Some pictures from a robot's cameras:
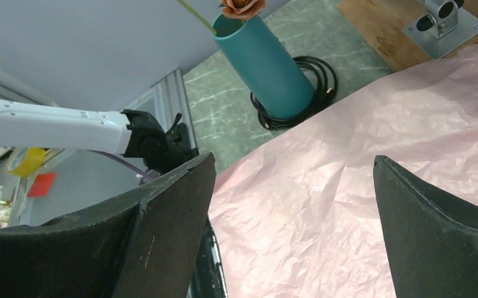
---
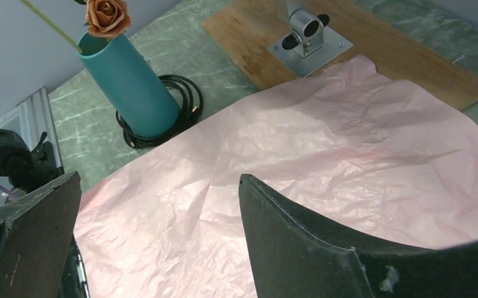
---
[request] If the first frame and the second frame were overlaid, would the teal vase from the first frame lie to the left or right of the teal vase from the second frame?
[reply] right
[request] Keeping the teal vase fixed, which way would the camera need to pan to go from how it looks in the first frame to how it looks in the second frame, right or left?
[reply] right
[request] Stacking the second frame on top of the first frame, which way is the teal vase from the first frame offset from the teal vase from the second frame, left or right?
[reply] right
